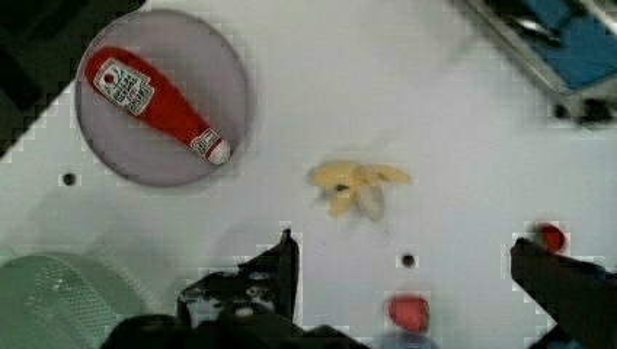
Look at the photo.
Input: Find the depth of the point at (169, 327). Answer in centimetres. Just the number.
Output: 9.3
